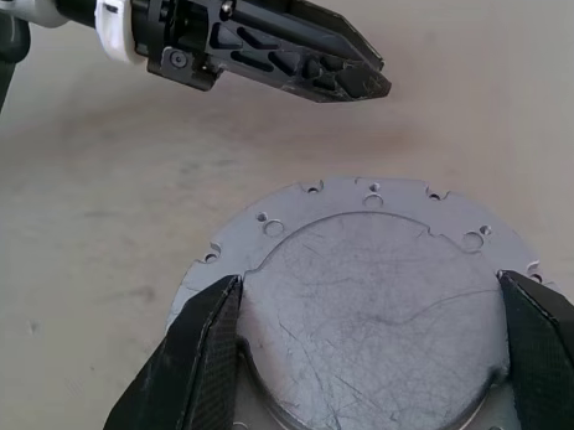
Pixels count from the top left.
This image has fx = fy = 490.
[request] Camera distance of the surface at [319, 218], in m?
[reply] 0.116m
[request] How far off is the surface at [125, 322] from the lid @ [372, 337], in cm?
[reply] 12.5cm
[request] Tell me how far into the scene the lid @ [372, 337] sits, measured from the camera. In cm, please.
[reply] 9.5cm
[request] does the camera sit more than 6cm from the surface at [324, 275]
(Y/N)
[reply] Y
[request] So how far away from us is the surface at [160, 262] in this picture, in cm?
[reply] 20.6cm
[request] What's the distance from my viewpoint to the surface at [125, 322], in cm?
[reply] 19.1cm
